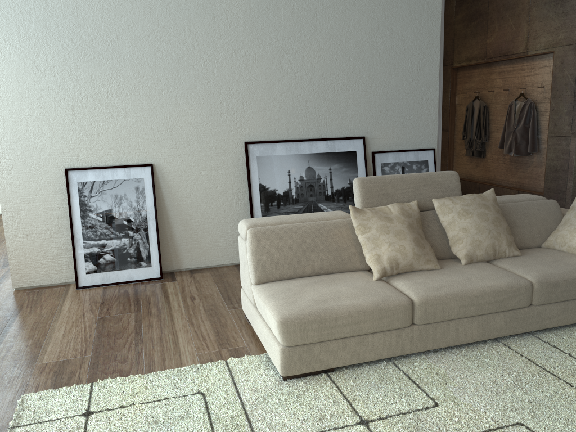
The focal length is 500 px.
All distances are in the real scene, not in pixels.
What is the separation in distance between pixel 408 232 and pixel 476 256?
1.67 ft

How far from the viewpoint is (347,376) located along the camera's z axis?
2.61 m

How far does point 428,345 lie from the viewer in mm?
2787

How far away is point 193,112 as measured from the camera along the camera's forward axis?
14.2 feet

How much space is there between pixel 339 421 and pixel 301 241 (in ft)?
3.78

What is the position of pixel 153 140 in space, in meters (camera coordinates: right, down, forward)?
(-1.15, -0.64, 4.27)

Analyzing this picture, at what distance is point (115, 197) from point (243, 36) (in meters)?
1.76

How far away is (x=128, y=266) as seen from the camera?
4.24 m

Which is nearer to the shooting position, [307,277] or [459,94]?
[307,277]

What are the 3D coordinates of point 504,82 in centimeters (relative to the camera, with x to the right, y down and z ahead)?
(292, -179, 673)

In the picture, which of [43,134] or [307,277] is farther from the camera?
[43,134]

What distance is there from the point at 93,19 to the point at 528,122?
515cm

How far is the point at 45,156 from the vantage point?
4043mm

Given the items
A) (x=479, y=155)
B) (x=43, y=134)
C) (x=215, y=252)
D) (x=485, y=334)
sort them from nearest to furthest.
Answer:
(x=485, y=334)
(x=43, y=134)
(x=215, y=252)
(x=479, y=155)

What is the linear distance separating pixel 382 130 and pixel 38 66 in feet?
10.0

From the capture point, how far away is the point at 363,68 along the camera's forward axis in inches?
185

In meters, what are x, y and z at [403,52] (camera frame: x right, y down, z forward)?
(1.11, -1.57, 4.79)

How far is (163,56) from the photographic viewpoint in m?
4.17

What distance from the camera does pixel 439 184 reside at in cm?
345

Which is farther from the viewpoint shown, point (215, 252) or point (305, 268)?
point (215, 252)

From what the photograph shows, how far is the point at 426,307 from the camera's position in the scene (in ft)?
8.94

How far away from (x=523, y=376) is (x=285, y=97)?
300 centimetres

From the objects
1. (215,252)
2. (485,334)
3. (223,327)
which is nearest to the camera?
(485,334)
